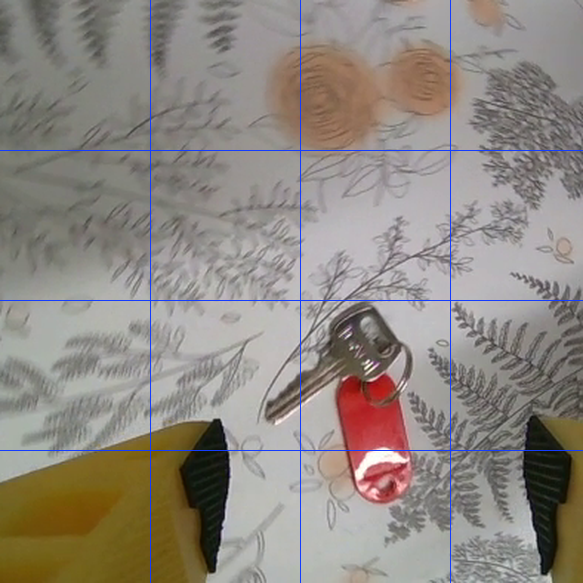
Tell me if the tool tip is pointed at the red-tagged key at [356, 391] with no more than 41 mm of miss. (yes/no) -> No
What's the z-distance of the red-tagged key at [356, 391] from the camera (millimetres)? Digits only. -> 204
